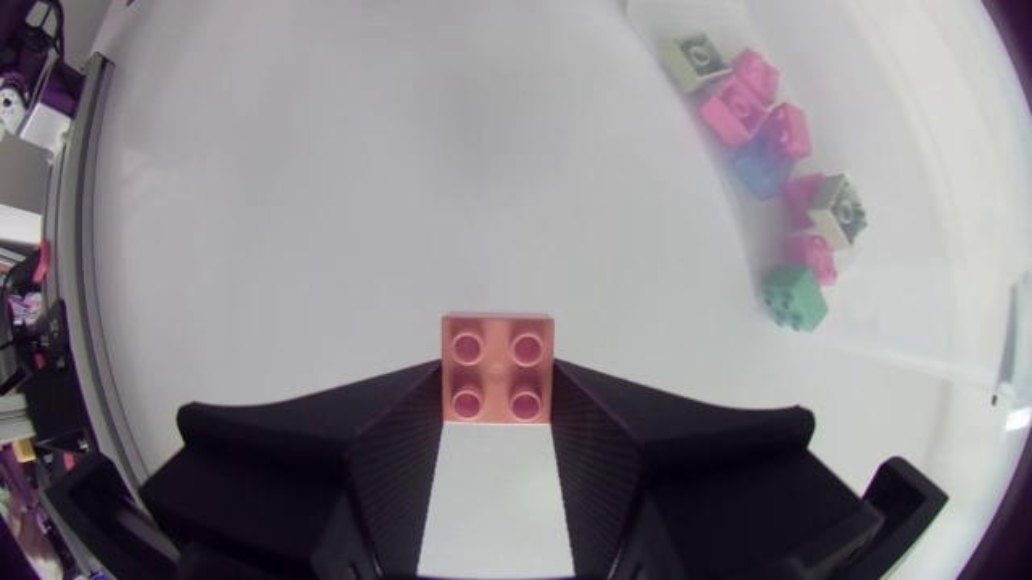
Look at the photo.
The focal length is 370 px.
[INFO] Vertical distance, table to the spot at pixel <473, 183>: 0.0 cm
